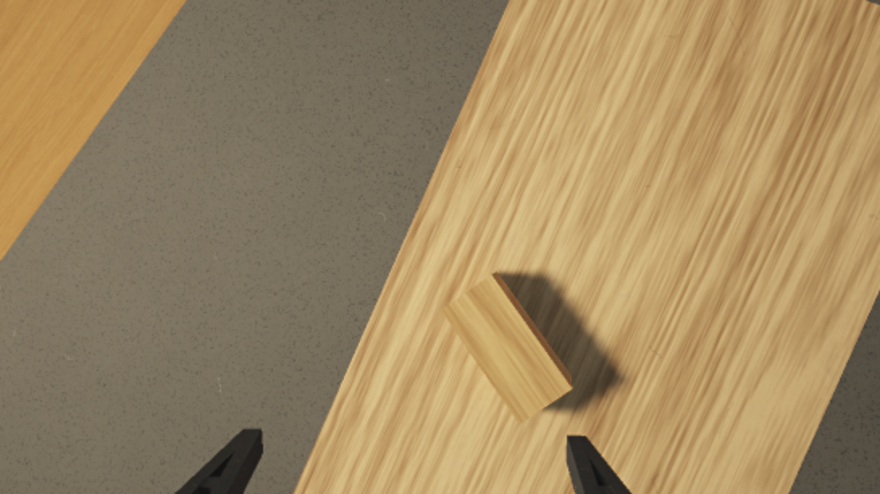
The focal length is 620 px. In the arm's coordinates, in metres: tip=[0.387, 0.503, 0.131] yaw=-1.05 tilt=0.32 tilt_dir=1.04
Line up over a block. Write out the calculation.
Block: pixel (507, 347)
Going straight down, the gripper lands at: (491, 332)
Gap right in the image ~ 0.009 m
Gap up in the image ~ -0.009 m
Image right, in the arm's axes = (cos(yaw), sin(yaw)) = (cos(-1.05), sin(-1.05)) = (0.498, -0.867)
Image up, in the arm's axes = (-sin(yaw), cos(yaw)) = (0.867, 0.498)
Move = gap right * image right + gap up * image up = 0.009 * (0.498, -0.867) + (-0.009) * (0.867, 0.498) = (-0.003, -0.012) m
New position = tip + move = (0.387, 0.503) + (-0.003, -0.012) = (0.384, 0.491) m
Length of the move = sqrt((-0.003)**2 + (-0.012)**2) = 0.012 m
Lined up before moving (within 0.02 m)? 0.012 < 0.02, so yes
